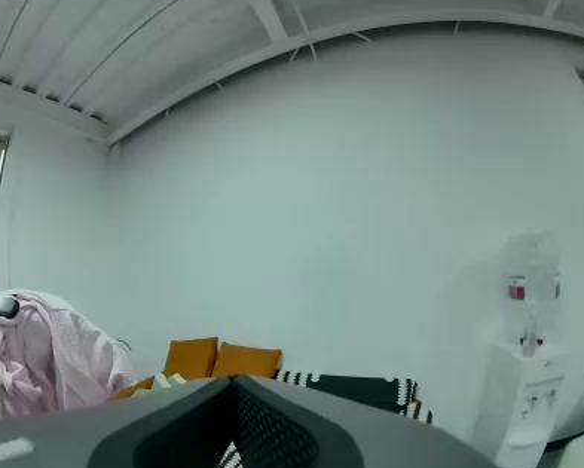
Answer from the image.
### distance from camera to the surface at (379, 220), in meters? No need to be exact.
~1.2 m

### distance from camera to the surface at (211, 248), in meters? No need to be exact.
~1.5 m

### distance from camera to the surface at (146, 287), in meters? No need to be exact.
~1.6 m

